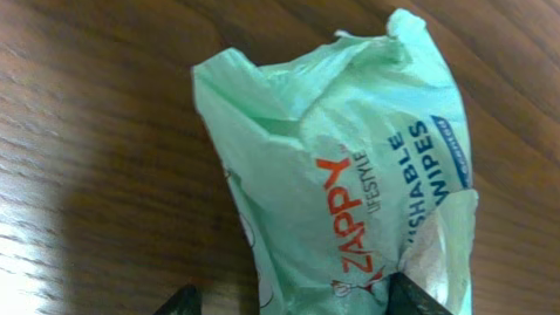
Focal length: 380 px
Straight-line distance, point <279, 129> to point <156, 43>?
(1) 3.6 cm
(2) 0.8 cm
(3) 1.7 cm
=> 1
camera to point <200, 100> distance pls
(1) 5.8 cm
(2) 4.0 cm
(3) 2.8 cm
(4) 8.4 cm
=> 4
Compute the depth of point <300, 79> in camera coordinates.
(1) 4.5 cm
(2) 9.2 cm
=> 2
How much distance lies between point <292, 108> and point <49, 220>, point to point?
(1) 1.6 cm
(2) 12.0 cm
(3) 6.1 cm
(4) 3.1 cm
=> 3
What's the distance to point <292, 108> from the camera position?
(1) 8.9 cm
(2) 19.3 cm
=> 1
